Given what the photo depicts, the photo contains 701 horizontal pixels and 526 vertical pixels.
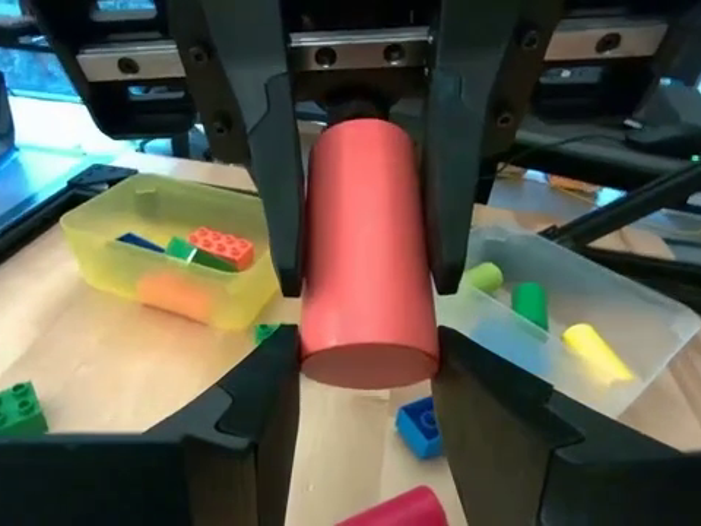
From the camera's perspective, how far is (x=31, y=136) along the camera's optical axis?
280.8cm

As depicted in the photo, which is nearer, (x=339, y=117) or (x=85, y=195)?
(x=339, y=117)

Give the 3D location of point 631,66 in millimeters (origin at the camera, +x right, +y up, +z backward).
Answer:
(85, 59, -150)

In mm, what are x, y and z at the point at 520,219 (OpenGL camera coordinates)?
(213, 54, -617)

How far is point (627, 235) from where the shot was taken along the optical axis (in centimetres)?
60.1

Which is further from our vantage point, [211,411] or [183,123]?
[183,123]

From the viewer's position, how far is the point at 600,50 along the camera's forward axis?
0.142 m

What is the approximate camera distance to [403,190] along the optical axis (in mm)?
108

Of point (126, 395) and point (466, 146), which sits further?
point (126, 395)

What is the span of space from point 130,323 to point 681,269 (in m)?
0.545

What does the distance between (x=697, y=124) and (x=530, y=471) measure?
795mm

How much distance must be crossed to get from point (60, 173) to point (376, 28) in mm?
2891

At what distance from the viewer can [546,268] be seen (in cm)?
45.6

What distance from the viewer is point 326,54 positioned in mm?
135

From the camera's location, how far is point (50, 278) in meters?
0.421

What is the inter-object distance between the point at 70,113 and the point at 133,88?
3565 millimetres

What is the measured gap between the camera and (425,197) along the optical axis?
0.357 ft

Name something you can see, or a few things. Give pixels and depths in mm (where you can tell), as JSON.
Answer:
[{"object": "clear tray", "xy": [598, 298]}, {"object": "red cylinder", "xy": [367, 250], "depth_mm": 97}, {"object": "yellow tray", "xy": [154, 256], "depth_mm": 366}]
